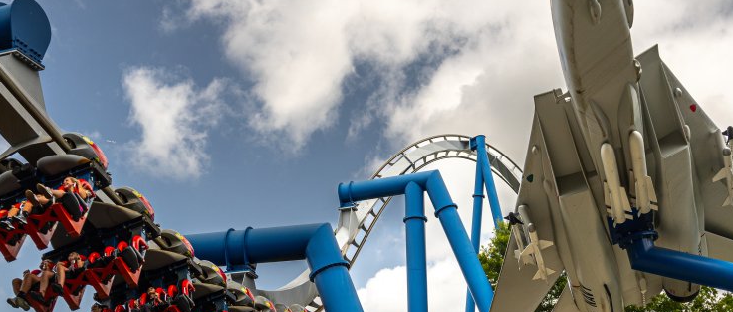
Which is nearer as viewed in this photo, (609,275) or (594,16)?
(594,16)

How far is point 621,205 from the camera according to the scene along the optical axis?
7876 mm

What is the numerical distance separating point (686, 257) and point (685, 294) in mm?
2664

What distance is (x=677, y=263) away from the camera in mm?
7928

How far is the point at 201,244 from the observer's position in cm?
1386

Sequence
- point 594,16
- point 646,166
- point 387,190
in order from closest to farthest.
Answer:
point 594,16 < point 646,166 < point 387,190

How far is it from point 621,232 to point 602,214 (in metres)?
0.82

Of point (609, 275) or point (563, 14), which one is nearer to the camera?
point (563, 14)

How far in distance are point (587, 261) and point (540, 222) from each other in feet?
2.47

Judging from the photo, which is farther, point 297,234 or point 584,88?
point 297,234

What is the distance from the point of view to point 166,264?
431 inches

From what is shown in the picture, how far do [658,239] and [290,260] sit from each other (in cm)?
664

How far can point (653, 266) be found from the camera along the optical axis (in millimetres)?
8120

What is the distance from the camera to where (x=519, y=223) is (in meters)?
9.13

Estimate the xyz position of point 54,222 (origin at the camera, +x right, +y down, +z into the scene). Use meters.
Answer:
(-3.39, 0.73, 8.66)

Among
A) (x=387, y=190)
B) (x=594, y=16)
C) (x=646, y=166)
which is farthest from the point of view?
(x=387, y=190)

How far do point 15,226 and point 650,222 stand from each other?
6.83m

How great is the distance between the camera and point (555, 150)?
29.0 ft

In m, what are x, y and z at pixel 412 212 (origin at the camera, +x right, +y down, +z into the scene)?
(0.90, 1.08, 14.70)

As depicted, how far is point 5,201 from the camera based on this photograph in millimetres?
9000

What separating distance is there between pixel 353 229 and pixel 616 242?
10.7 m

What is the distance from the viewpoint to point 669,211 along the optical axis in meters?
8.87

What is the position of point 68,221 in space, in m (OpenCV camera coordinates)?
(-3.21, 0.71, 8.56)
